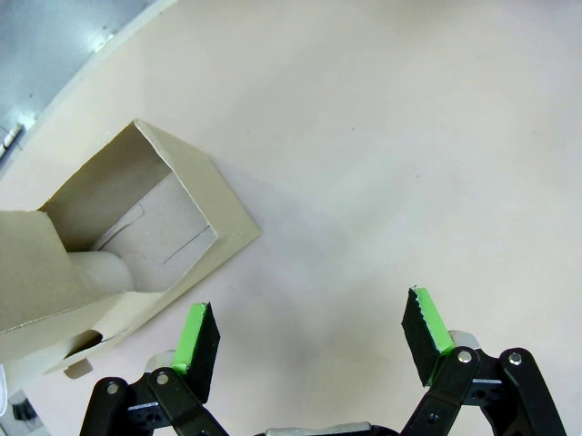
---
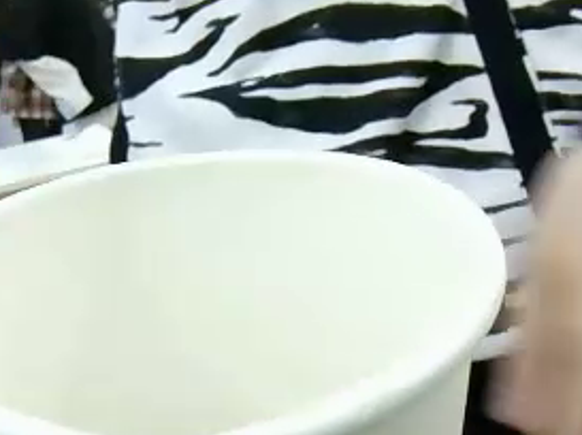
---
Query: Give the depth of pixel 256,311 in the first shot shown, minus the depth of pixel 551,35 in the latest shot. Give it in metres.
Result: -0.100 metres
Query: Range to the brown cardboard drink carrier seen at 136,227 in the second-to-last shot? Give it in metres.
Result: approx. 0.263 metres
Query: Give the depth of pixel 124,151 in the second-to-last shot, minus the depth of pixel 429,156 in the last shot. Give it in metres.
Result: -0.181 metres
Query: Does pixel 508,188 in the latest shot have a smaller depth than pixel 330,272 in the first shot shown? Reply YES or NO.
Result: NO
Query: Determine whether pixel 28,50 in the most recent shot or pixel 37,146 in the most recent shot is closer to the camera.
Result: pixel 37,146 in the most recent shot
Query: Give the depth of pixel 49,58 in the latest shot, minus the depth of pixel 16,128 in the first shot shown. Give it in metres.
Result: 1.510 metres
